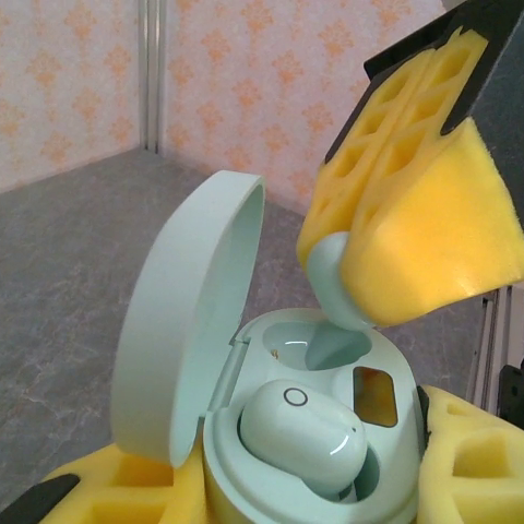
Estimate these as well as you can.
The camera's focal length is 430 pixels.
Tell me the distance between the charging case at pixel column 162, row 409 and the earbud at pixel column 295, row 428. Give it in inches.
Somewhere around 0.8 inches.
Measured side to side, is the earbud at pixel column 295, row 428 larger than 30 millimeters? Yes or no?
no
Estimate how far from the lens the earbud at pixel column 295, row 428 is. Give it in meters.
Maybe 0.066 meters.
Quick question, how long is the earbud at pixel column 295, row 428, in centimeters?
That's around 2.0 centimeters.
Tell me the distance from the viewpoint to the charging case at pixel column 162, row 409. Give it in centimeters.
The depth is 5.7 centimeters.
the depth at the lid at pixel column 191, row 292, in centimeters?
Close to 5.4 centimeters.
